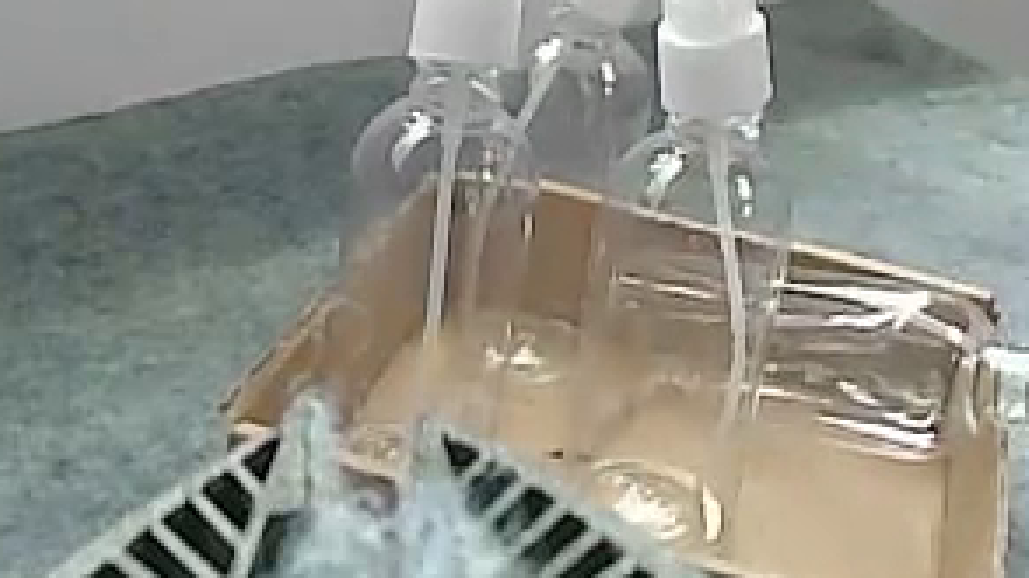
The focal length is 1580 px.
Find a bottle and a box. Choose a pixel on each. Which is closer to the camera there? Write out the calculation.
Bottle: pixel (694, 225), depth ~ 33.9 cm
Box: pixel (866, 555), depth ~ 37.4 cm
Depths: 33.9 < 37.4
Closer to the camera: bottle
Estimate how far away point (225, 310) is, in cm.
44.7
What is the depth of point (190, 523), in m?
0.122
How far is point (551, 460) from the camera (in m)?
0.392
